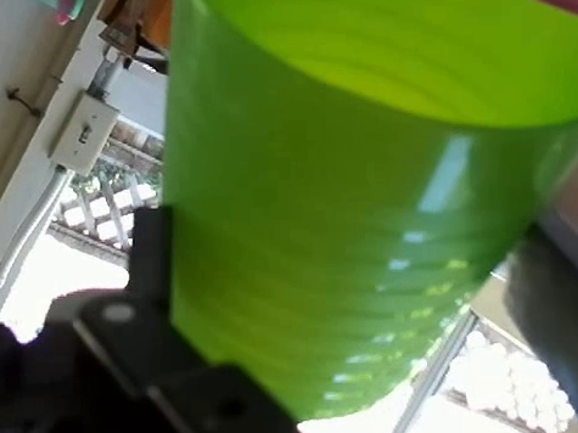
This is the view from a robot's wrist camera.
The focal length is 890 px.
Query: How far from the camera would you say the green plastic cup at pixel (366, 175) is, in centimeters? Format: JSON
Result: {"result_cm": 12.8}
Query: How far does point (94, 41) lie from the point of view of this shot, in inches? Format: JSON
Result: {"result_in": 50.5}
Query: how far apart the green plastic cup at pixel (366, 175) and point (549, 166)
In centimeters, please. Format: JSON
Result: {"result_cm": 2.8}
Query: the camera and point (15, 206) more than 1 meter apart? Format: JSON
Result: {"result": true}
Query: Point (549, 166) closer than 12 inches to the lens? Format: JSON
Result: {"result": true}
